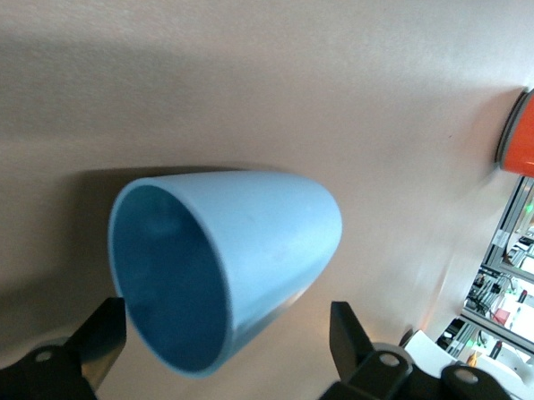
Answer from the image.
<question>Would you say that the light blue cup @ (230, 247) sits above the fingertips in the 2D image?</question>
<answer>Yes.</answer>
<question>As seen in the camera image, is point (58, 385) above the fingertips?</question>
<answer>No.</answer>
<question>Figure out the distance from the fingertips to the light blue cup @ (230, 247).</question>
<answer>Something like 63mm.</answer>
